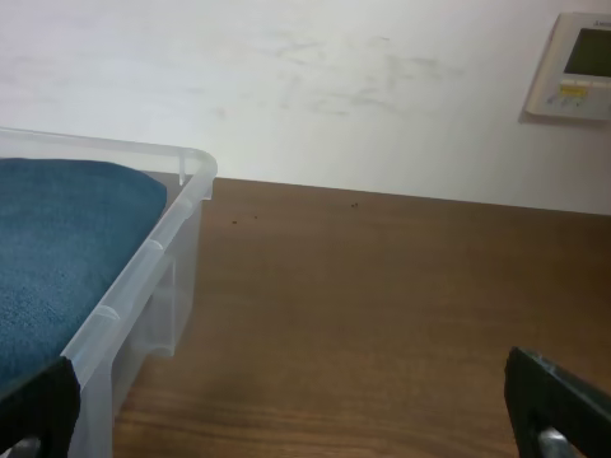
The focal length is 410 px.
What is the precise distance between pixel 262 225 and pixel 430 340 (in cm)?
23.7

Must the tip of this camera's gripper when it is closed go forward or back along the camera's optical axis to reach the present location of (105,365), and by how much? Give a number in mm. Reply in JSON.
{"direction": "forward", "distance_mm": 54}

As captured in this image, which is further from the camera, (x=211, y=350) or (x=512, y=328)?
(x=512, y=328)

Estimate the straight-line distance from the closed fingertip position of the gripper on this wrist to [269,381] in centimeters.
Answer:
22.5

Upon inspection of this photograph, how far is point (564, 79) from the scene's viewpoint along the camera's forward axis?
0.552 metres

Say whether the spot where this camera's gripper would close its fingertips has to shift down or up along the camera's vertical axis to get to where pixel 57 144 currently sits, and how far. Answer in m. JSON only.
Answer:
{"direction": "up", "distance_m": 0.103}

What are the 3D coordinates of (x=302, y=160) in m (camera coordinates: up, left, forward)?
(0.102, 0.006, 0.621)

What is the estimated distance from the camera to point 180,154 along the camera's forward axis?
32.0cm

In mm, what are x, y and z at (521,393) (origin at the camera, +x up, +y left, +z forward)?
(-34, -44, 88)

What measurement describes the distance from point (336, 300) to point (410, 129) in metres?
0.313

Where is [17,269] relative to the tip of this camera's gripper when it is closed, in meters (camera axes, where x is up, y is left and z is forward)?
(0.014, 0.137, 0.101)

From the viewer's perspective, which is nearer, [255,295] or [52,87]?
[255,295]

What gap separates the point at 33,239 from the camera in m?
0.219

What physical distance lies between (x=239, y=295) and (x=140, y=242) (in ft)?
0.441

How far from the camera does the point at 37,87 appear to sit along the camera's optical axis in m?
0.553

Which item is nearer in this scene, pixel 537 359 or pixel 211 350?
pixel 537 359

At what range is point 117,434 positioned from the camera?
0.250m

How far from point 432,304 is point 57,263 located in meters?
0.332

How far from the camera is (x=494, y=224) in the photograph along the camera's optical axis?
0.600 metres

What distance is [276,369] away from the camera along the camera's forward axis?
315 millimetres

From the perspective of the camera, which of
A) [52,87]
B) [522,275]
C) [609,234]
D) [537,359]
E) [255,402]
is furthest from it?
[609,234]

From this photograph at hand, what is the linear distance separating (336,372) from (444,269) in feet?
0.701

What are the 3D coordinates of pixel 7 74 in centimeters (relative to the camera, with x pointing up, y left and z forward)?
(21.7, 41.8, 54.3)

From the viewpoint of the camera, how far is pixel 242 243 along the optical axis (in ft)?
1.535

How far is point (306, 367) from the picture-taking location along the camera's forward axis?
32.2 centimetres

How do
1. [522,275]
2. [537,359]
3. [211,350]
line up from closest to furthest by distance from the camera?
[537,359] < [211,350] < [522,275]
